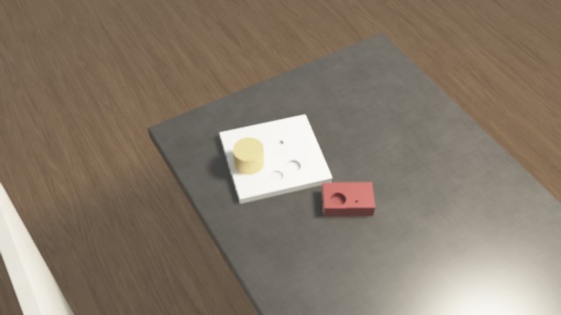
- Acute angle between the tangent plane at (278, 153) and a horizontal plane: 0 degrees
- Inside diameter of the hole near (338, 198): 3 centimeters
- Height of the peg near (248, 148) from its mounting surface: 4 centimeters
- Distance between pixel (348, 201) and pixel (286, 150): 16 centimeters
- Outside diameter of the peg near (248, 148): 5 centimeters
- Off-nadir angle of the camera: 39 degrees
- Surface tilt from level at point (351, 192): 0 degrees
